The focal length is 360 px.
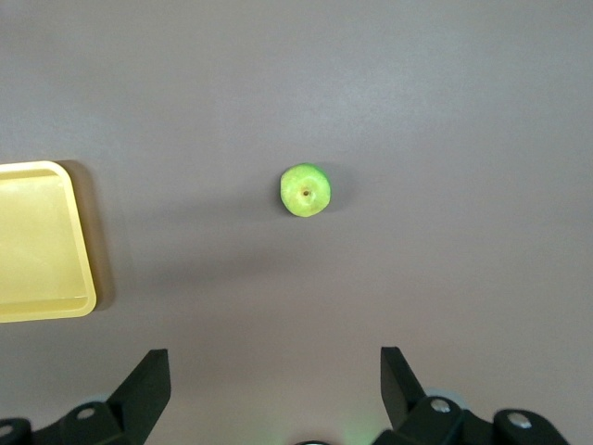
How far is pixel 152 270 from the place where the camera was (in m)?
0.62

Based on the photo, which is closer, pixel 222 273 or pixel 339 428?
pixel 222 273

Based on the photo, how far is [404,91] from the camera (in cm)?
54.4

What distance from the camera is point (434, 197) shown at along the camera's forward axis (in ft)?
1.90

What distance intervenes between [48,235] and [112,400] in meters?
0.61

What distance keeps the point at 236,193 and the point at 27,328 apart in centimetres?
46.5

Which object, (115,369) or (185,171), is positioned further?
(115,369)

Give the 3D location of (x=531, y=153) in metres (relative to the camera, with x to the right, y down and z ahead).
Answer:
(0.366, -0.111, 0.559)

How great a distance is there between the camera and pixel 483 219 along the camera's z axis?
584mm

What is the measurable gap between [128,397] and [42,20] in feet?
2.12

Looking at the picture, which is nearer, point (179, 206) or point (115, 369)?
point (179, 206)

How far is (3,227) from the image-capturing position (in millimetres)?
599

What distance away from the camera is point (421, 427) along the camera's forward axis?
0.10 m

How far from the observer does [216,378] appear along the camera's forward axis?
2.169 ft

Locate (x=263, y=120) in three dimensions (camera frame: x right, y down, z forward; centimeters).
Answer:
(-5.5, -16.0, 55.8)

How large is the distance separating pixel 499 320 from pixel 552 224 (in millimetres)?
184

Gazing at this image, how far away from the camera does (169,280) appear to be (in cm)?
62.0

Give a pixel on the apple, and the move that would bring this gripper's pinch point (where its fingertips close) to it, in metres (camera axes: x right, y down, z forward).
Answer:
(304, 192), offset (0.019, -0.105, 0.352)
